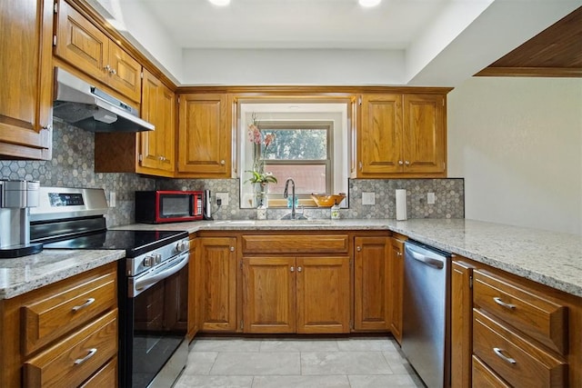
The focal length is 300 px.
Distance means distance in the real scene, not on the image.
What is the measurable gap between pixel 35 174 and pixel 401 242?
2.23 meters

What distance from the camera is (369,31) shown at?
92.6 inches

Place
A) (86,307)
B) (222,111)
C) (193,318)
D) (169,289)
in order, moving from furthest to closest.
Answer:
(222,111) → (193,318) → (169,289) → (86,307)

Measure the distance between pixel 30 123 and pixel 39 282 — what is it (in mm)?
691

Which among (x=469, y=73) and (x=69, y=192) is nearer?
(x=69, y=192)

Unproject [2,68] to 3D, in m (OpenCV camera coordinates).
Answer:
(-1.02, -0.44, 1.06)

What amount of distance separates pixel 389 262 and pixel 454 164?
4.19 feet

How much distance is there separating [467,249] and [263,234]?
1.41 metres

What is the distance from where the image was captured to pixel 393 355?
6.98 ft

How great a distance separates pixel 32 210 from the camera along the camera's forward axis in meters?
1.51

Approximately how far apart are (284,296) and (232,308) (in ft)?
1.36

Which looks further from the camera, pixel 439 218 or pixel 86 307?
pixel 439 218

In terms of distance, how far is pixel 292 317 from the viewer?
2.31 m

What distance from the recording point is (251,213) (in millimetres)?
2916

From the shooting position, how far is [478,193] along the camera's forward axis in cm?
288

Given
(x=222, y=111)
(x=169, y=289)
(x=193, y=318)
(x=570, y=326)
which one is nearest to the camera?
(x=570, y=326)

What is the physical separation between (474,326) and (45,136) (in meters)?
2.00

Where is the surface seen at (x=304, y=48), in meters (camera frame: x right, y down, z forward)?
(0.11, -1.27, 2.62)

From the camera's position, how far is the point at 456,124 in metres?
2.87

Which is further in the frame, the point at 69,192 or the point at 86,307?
the point at 69,192

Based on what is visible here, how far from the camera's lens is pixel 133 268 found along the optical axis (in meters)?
1.33

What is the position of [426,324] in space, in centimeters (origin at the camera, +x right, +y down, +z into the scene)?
(77, 75, 171)

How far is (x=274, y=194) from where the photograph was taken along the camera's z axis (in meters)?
3.19
